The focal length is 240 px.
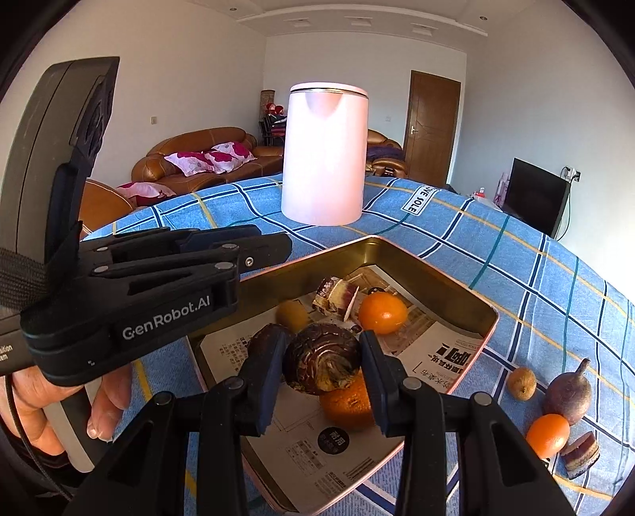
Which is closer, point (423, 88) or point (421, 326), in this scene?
point (421, 326)

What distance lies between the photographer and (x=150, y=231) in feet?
0.43

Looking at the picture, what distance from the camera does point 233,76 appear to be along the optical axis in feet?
8.69

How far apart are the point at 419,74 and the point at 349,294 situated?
4.54 metres

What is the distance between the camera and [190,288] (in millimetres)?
65

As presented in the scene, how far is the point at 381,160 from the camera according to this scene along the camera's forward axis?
2.97 meters

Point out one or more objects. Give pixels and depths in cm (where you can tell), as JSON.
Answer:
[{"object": "small brown fruit", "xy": [522, 383]}, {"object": "yellow-brown fruit", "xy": [292, 316], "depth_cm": 19.8}, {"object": "dark brown round fruit", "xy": [322, 361], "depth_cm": 10.2}, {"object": "gold metal tray", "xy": [433, 274], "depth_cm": 20.4}, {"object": "cut slice", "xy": [582, 453]}, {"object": "purple pear-shaped fruit", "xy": [568, 393]}]

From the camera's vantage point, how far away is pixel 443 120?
3172mm

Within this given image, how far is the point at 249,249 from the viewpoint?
11.8cm

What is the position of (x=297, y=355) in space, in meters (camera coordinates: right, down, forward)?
(-0.010, 0.036, 0.104)

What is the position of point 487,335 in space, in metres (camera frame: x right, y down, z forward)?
(0.116, 0.043, 0.136)

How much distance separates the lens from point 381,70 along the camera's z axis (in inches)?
114.31

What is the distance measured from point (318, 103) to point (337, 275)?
0.23m

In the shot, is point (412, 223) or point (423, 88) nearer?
point (412, 223)

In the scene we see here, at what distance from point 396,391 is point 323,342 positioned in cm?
4.3

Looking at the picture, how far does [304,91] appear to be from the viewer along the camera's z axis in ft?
0.87

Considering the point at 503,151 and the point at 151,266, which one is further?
the point at 503,151

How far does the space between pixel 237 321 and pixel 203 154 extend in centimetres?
252.8
